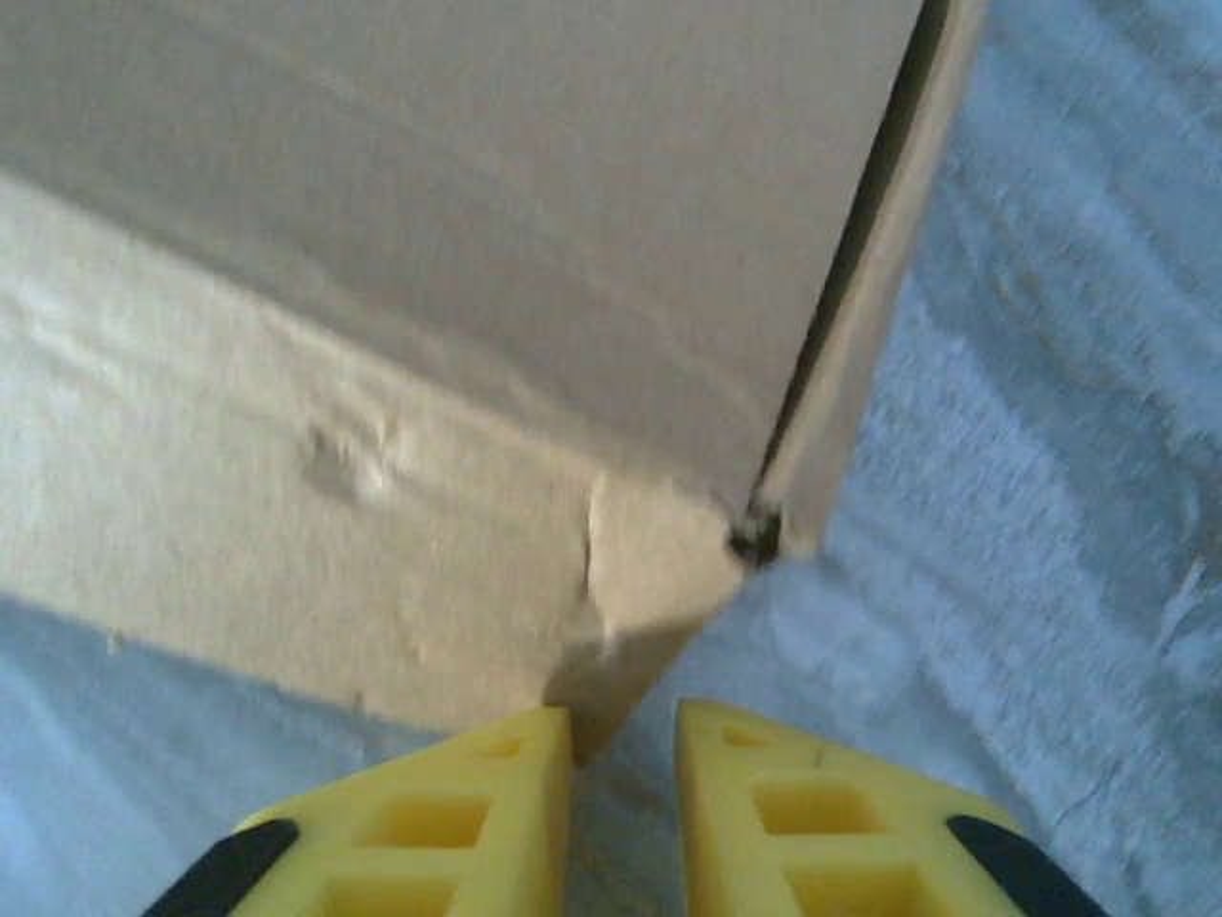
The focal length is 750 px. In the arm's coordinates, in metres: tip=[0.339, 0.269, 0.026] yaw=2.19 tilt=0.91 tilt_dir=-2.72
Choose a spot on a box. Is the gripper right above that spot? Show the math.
Box: pixel (489, 306)
Spot straight below the gripper: (621, 741)
Gap right in the image ≈ -0.021 m
Gap up in the image ≈ 0.036 m
Image right, in the arm's axes = (cos(yaw), sin(yaw)) = (cos(2.19), sin(2.19)) = (-0.580, 0.814)
Image up, in the arm's axes = (-sin(yaw), cos(yaw)) = (-0.814, -0.580)
Move = gap right * image right + gap up * image up = -0.021 * (-0.580, 0.814) + 0.036 * (-0.814, -0.580) = (-0.017, -0.038) m
Goal = tip + move = (0.339, 0.269) + (-0.017, -0.038) = (0.322, 0.231) m
Distance to move = sqrt((-0.017)^2 + (-0.038)^2) = 0.042 m
Lined up (within 0.02 m)? 0.042 >= 0.02, so no
